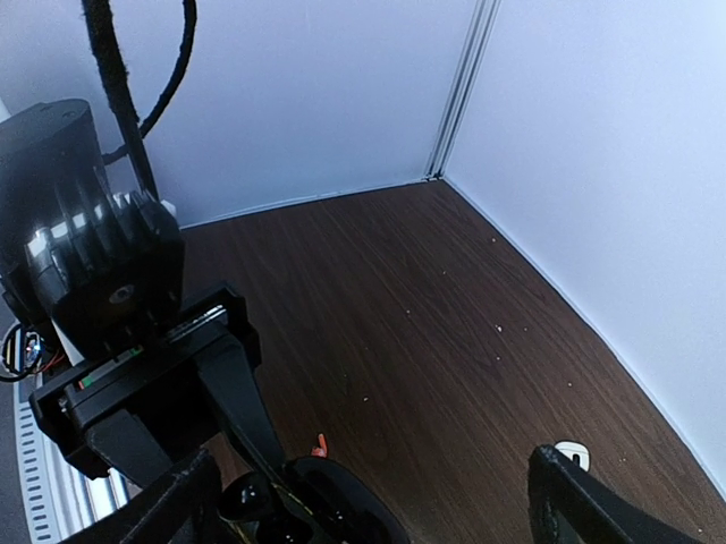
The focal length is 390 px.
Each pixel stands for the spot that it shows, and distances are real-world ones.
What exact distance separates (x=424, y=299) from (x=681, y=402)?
0.483 m

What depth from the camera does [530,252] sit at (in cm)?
70.2

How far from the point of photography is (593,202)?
561mm

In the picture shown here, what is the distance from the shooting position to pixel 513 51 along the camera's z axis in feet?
1.993

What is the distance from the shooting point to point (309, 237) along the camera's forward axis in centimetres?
60.6

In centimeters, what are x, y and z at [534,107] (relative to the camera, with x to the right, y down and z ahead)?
(30.1, -29.4, 60.9)

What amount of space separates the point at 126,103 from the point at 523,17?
732 millimetres

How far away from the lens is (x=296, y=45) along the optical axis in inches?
20.38

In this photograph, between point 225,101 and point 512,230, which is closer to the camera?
point 225,101

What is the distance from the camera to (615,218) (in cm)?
53.3

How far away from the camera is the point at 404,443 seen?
15.68 inches

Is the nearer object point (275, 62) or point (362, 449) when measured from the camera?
point (362, 449)

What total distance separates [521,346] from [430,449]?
22.2cm

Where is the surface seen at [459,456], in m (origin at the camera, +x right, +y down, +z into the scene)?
(0.105, 0.213, 0.396)

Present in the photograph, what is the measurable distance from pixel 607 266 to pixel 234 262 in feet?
1.964

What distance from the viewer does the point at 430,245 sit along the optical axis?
25.66 inches

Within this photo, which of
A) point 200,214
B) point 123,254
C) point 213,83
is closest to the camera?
point 123,254
